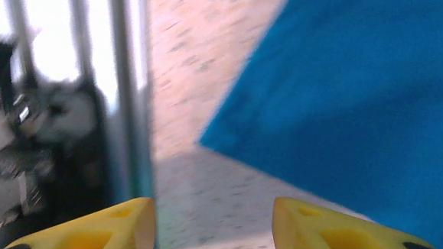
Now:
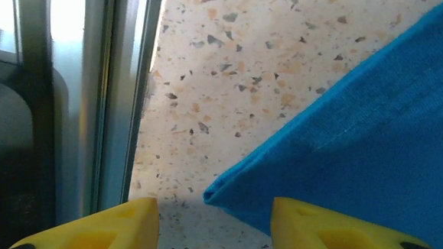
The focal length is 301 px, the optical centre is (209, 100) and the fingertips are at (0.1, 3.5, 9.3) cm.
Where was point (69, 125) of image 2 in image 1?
[111, 120]
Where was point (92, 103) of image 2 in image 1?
[122, 106]
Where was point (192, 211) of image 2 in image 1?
[199, 159]
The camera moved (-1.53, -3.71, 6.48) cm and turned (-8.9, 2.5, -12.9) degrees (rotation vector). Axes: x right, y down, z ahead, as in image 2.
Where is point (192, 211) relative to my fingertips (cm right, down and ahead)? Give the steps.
Same point in image 1: (199, 159)
Lens distortion: small
With the camera's turn undone = (199, 159) rotated by (8.9, -2.5, 12.9) degrees = (179, 107)
Disparity in y = 107 - 211 = -104 px
Pixels from centre = 107 - 100 = 7 px
Depth = (focal length × move down - pixels from centre × move ahead) / disparity = (301 × (-3.71) - 7 × 6.48) / (-104) = (-1116.71 - 45.36) / (-104) = -1162.07 / (-104) = 11.2 cm
Right of the camera = (x - centre x) × depth / focal length = (192 - 209) × 11.2 / 301 = -0.6 cm
Down from the camera = (y - centre y) × depth / focal length = (211 - 100) × 11.2 / 301 = 4.1 cm
From the fingertips = (right, down, depth) - fingertips = (-0.6, 4.1, 11.2) - (0.1, 3.5, 9.3) = (-0.7, 0.6, 1.9) cm
Would the fingertips close on that exact spot? maybe
